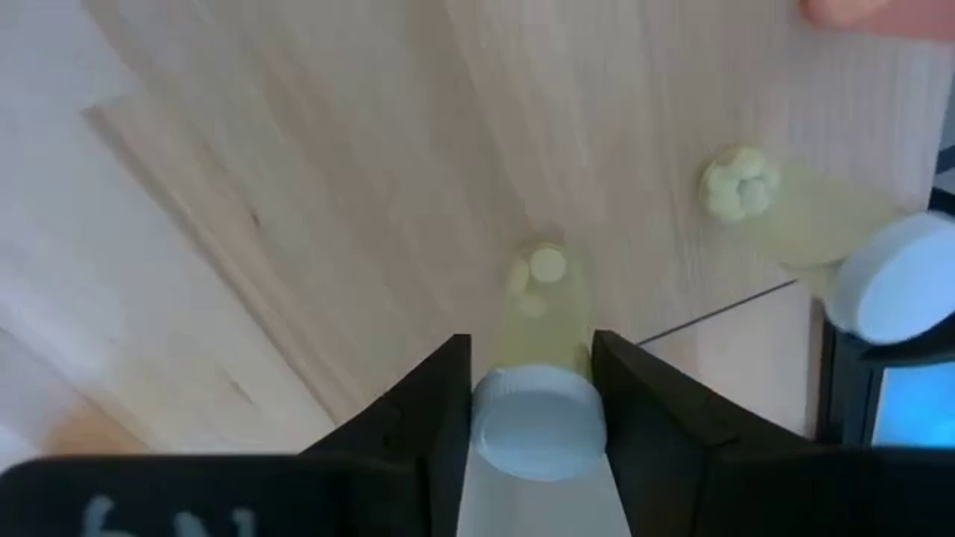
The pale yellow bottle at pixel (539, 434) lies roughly 2.5cm from the fingertips.
